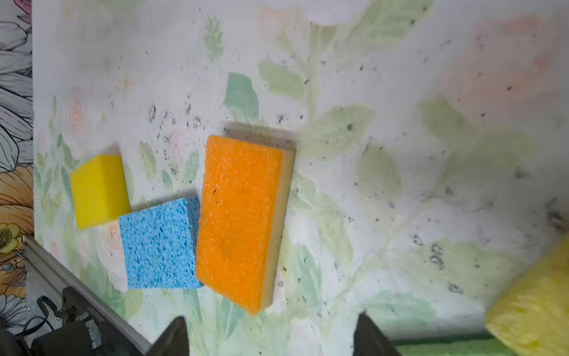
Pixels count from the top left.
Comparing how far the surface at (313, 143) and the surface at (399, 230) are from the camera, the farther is the surface at (313, 143).
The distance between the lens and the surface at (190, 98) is 24.9 centimetres.
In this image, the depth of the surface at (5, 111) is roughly 46.9 centimetres.
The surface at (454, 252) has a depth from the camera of 15.0 centimetres.
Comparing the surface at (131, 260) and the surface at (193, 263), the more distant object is the surface at (131, 260).
